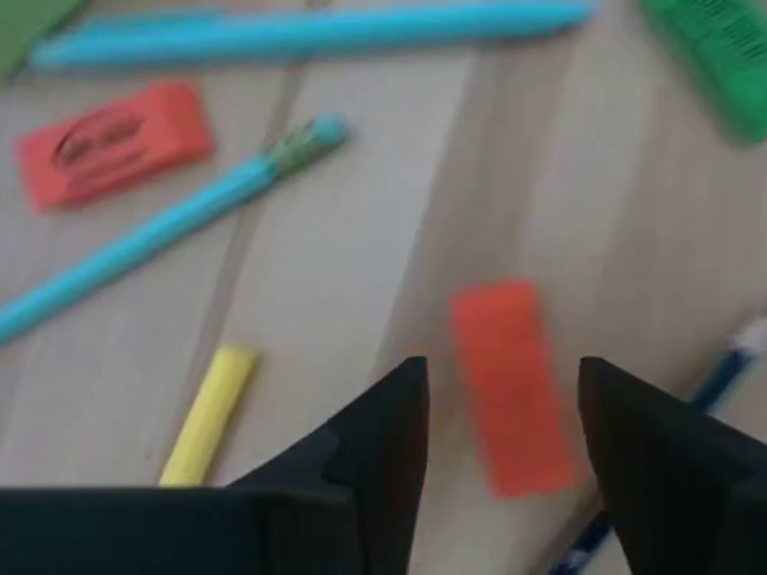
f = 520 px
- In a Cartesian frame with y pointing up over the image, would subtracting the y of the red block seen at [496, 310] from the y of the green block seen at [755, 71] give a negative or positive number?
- positive
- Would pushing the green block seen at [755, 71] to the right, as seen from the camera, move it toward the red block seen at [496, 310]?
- no
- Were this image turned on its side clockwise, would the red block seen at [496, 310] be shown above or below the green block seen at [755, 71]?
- above
